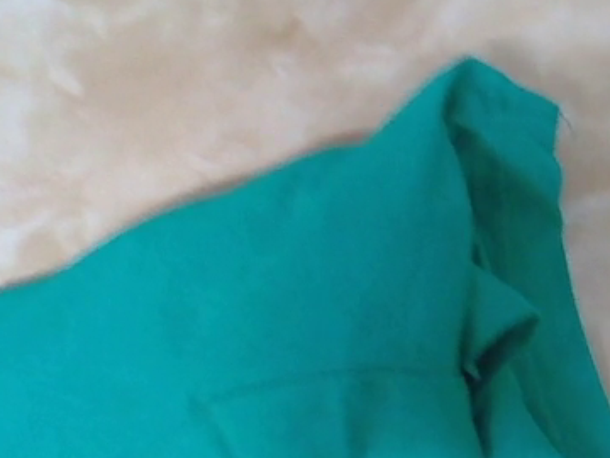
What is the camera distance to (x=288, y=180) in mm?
216

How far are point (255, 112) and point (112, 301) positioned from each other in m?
0.079

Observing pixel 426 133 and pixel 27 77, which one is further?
pixel 27 77

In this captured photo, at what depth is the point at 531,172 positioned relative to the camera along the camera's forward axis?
19.2 centimetres

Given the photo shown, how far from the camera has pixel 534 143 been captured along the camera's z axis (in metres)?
0.196

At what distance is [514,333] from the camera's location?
17.7 cm

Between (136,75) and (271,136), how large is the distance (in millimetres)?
60

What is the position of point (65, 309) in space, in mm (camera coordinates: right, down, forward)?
(-79, 27, 230)

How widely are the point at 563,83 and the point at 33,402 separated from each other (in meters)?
0.199

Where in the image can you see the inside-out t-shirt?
(316, 336)

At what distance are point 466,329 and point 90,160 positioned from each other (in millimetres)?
151

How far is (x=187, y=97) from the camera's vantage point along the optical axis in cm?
24.6

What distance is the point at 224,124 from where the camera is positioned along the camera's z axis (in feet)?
0.781

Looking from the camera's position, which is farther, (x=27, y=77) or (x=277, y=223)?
(x=27, y=77)

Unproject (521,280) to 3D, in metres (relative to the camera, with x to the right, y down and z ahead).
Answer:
(0.062, 0.015, 0.185)

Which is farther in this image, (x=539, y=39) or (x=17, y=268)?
(x=17, y=268)

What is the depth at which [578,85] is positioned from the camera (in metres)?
0.202

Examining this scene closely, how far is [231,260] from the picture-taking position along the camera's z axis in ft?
0.682
